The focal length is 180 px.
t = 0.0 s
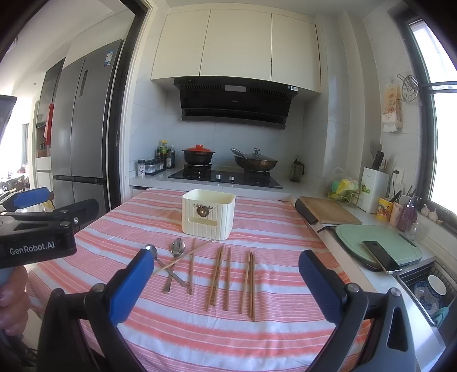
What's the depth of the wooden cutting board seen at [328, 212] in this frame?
26.2 inches
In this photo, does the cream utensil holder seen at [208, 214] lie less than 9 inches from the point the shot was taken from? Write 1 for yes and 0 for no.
0
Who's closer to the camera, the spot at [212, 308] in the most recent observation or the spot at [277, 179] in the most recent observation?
the spot at [212, 308] in the most recent observation
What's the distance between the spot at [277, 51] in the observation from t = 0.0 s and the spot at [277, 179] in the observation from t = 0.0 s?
40.5 inches
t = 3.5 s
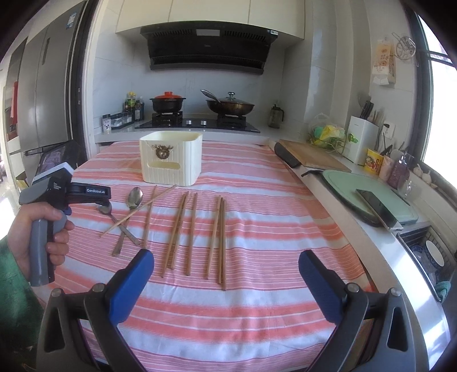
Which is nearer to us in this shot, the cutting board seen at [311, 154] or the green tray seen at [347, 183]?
the green tray
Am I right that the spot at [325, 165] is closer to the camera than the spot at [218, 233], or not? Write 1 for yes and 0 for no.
0
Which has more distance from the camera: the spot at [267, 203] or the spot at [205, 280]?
the spot at [267, 203]
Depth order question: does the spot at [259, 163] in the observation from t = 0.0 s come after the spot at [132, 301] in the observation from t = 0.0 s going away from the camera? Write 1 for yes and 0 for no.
1
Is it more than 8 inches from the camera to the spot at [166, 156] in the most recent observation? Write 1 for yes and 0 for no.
1
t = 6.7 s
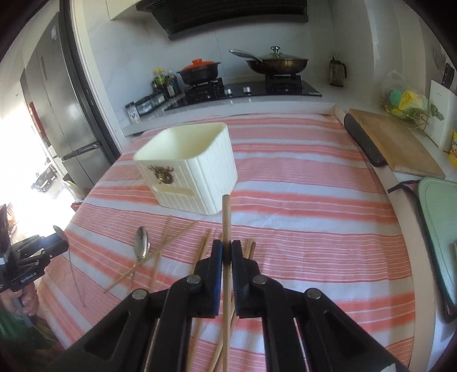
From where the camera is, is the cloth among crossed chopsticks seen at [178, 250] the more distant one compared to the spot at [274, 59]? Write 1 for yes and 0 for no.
0
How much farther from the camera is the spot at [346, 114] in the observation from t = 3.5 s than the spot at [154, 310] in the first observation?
18.5 inches
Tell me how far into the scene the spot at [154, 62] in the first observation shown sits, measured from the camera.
37.9 inches
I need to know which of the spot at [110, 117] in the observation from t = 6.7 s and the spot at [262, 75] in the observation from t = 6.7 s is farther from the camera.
the spot at [262, 75] in the observation from t = 6.7 s
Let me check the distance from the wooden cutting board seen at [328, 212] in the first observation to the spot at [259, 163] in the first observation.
23.6 inches
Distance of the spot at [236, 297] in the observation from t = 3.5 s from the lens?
8.4 inches
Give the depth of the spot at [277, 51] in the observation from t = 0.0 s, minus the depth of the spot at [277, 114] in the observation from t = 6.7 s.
12.3 inches
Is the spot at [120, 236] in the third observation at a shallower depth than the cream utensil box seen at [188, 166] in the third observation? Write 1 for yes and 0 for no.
0
